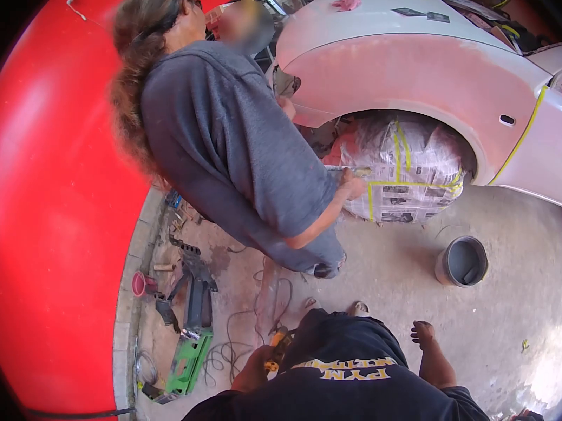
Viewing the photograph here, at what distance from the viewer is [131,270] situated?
70.87 inches

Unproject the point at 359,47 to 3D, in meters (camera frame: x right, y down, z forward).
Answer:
(0.237, -0.525, 0.501)

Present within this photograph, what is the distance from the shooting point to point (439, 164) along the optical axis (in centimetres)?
73.1

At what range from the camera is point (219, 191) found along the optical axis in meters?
0.310

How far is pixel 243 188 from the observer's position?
0.292 m

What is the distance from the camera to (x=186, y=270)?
5.398ft

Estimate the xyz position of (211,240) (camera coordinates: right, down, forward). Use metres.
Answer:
(-0.652, 0.280, 1.933)

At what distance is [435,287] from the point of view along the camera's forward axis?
1.122 metres

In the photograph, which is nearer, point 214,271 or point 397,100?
point 397,100

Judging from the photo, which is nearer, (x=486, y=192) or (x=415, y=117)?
(x=415, y=117)

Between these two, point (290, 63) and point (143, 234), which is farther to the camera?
point (143, 234)

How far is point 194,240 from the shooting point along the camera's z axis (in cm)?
197.7

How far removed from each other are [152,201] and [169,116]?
217.6cm

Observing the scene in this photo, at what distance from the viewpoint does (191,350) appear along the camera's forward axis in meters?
1.336

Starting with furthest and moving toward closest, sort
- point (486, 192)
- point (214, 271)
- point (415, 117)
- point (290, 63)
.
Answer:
1. point (214, 271)
2. point (486, 192)
3. point (415, 117)
4. point (290, 63)

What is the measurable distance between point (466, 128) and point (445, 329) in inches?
50.33

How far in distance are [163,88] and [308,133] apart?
201.0 centimetres

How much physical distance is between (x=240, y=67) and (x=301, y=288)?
149.1cm

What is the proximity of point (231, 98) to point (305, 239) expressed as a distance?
0.269 m

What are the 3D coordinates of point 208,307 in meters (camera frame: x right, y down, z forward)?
(-0.629, 0.817, 1.626)

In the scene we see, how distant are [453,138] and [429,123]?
14.3 centimetres

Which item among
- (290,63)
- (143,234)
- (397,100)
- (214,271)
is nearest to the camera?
(397,100)

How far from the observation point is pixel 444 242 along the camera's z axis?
119.2 centimetres
